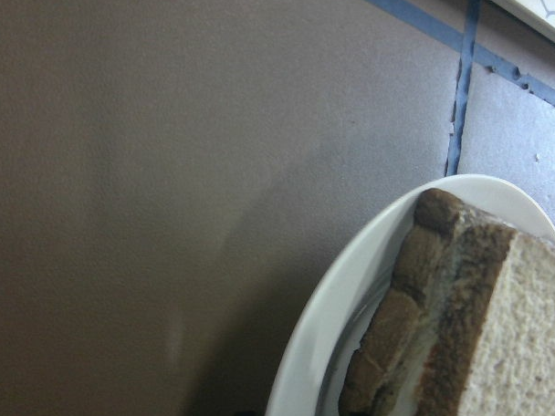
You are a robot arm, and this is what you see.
Operator: Depth of the spot at pixel 284,413 from the viewer?
(A) 9.4 inches
(B) 5.1 inches
Robot: B
Operator: Tell me the distance from the viewpoint to the spot at pixel 4,94.
(A) 1.5 inches
(B) 2.6 inches
(C) 0.8 inches
(D) 4.5 inches
Robot: D
Operator: Work out which of the spot at pixel 543,111 and the spot at pixel 120,348 is closer to the camera.
(A) the spot at pixel 543,111
(B) the spot at pixel 120,348
Robot: B
Operator: depth check: the spot at pixel 490,360 vs the spot at pixel 312,18, which is farther
(A) the spot at pixel 312,18
(B) the spot at pixel 490,360
Robot: A
Operator: How far does the camera sit from the spot at pixel 205,33?
(A) 2.7 inches
(B) 5.7 inches
Robot: B
Operator: How far off is the spot at pixel 284,413 from the spot at pixel 4,94?
(A) 4.8 inches
(B) 3.4 inches
(C) 9.5 inches
(D) 6.8 inches
Robot: A
